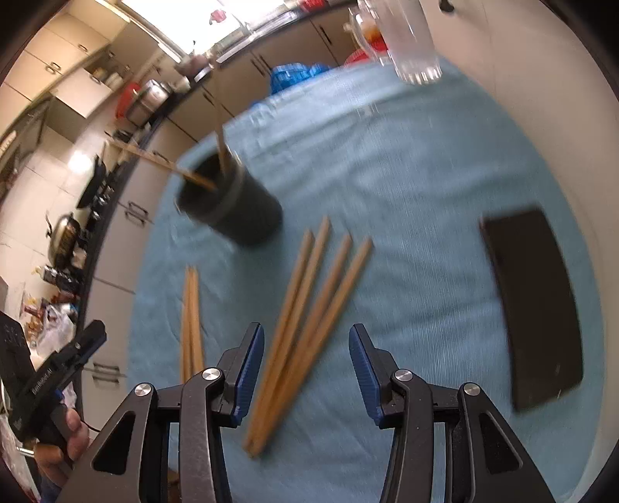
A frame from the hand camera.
Q1. Where in the image can you see a black holder?
A1. (232, 209)

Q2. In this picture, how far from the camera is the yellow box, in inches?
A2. I'd need a view that shows the yellow box, and this one doesn't.

